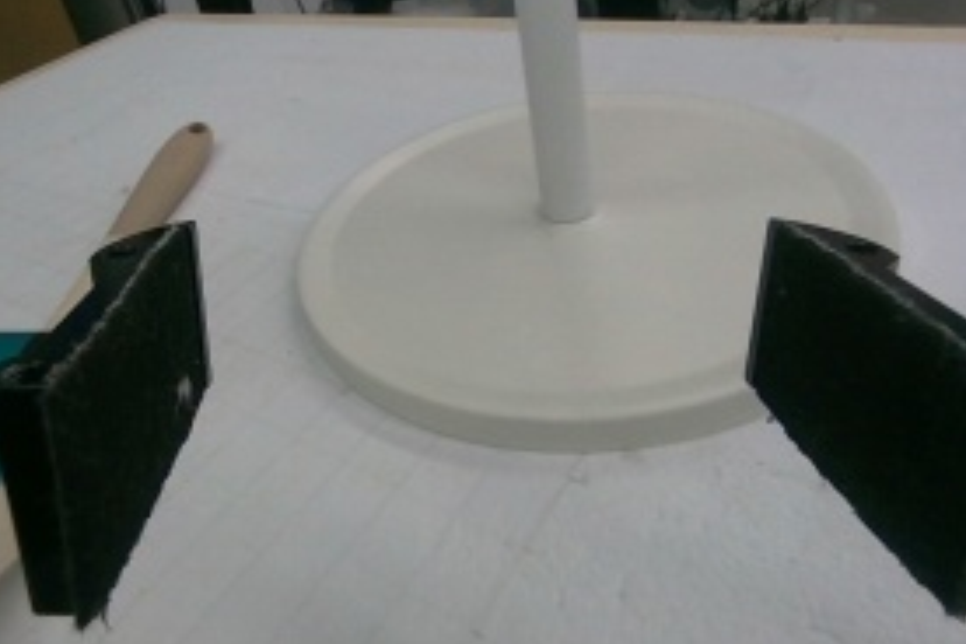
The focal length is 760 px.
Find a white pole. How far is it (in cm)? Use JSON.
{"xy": [565, 169], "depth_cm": 26.3}
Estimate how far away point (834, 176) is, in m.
0.264
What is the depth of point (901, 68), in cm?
34.6
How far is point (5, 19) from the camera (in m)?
1.870
